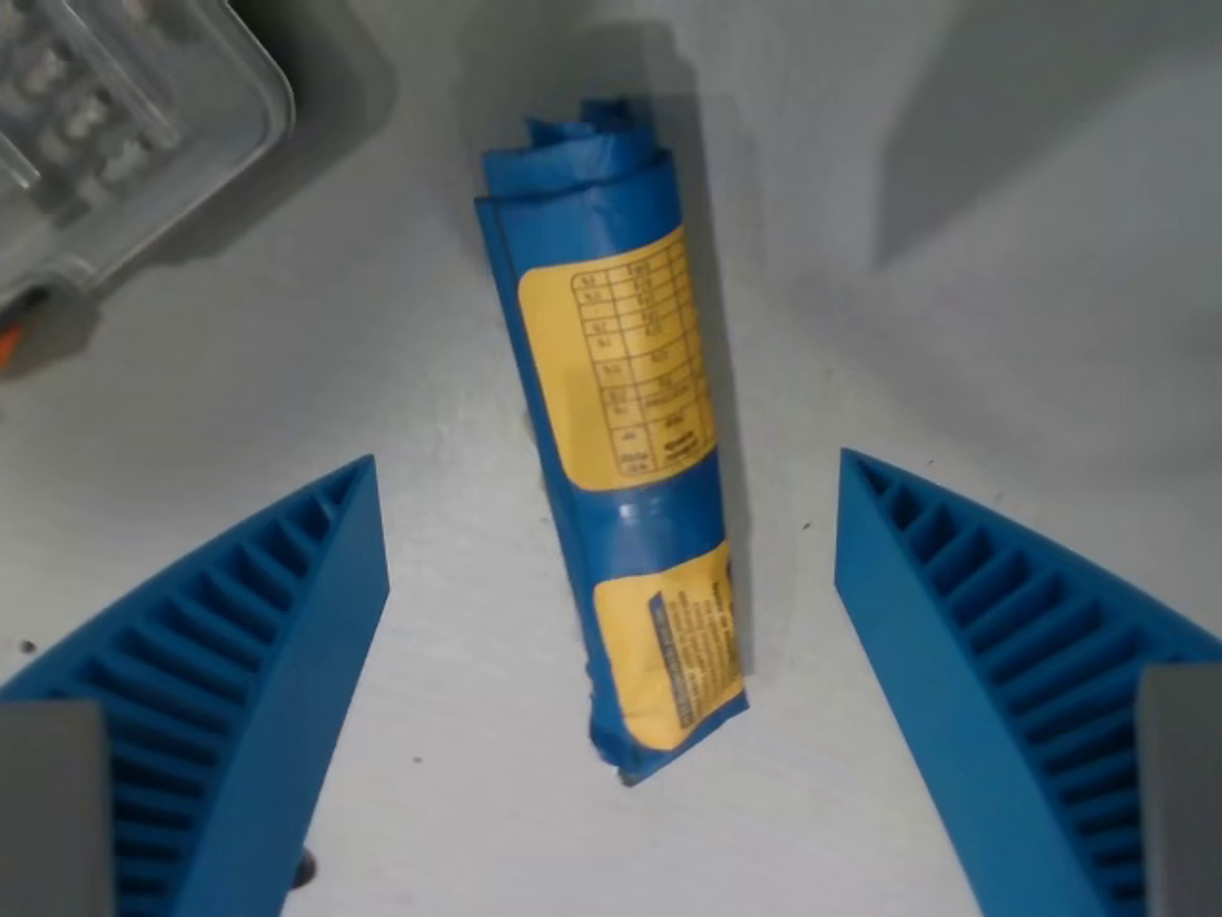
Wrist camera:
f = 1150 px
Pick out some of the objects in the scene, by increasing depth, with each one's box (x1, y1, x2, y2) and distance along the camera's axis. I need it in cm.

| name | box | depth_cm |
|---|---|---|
| clear plastic container | [0, 0, 292, 319] | 21.7 |
| blue plastic wrapper | [477, 101, 747, 783] | 21.8 |

